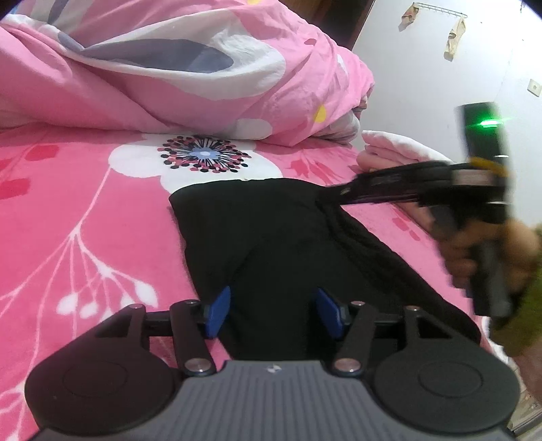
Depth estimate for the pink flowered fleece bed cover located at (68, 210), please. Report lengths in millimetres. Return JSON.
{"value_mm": 161}
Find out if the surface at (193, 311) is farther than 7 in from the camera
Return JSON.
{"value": false}
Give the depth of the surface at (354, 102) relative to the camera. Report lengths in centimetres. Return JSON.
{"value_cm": 63.6}
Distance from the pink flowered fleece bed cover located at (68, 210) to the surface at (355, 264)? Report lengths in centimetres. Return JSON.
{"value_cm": 25.8}
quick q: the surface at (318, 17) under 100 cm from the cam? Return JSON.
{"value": false}
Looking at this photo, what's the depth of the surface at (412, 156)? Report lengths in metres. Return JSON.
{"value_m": 0.440}
